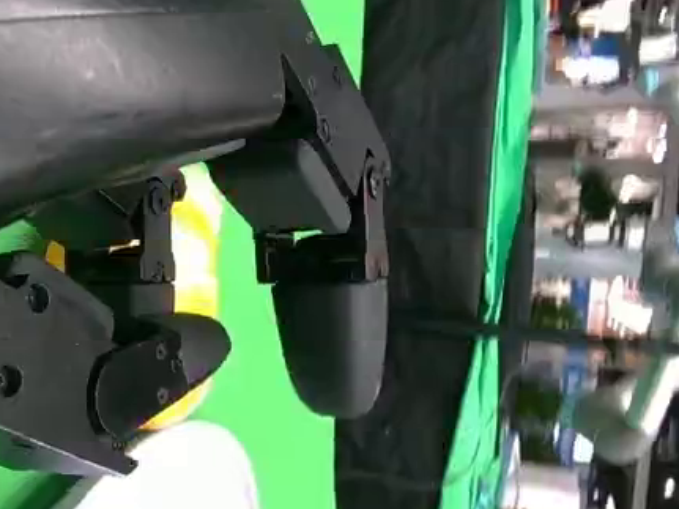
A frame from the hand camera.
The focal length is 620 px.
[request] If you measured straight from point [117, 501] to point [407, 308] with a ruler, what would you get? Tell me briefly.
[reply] Point [117, 501] and point [407, 308] sit about 67.4 centimeters from each other.
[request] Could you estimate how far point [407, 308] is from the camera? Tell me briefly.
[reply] Point [407, 308] is at a depth of 89.6 centimeters.
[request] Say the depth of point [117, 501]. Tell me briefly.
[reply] The camera depth at point [117, 501] is 25.0 centimeters.
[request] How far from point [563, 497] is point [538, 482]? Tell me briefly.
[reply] The Euclidean distance from point [538, 482] to point [563, 497] measures 10.3 centimeters.
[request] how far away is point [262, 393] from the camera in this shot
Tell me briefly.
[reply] Point [262, 393] sits 40.3 centimeters from the camera.
